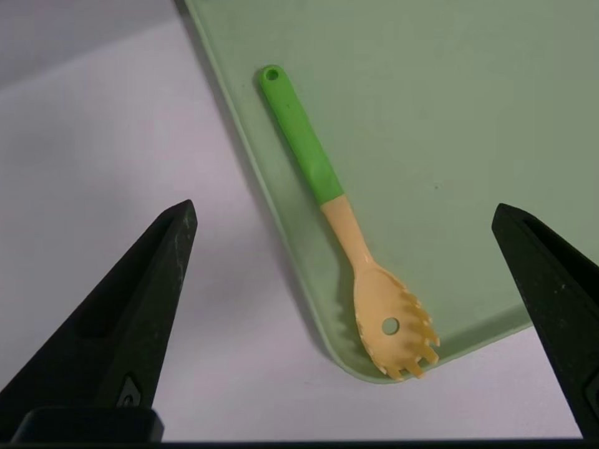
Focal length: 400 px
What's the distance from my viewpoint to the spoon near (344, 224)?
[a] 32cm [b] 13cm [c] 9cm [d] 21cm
d
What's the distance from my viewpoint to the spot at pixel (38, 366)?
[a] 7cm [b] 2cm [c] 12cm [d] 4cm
a
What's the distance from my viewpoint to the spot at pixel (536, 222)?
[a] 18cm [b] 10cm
b
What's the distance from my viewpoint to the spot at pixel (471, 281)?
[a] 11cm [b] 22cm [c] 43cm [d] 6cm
b
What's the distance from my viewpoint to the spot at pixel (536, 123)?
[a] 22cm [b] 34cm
a
